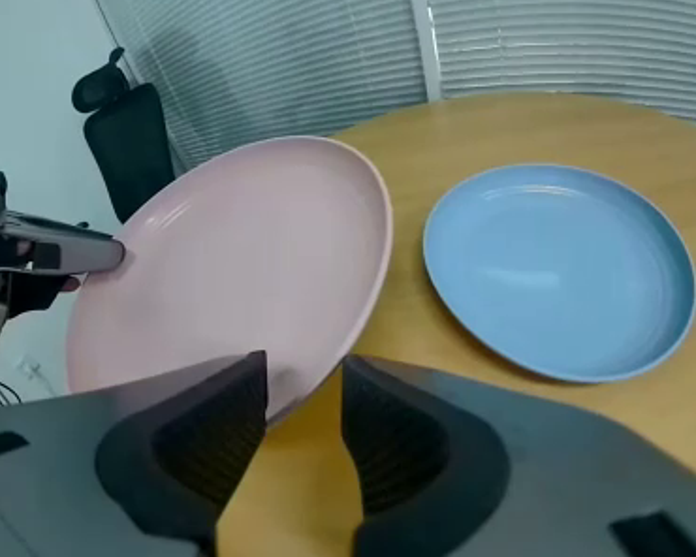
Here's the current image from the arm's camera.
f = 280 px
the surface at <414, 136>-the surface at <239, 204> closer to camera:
surface at <239, 204>
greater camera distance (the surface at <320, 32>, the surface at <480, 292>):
surface at <320, 32>
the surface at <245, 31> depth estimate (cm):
58.9
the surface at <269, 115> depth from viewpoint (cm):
81.1
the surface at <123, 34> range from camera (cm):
62.4
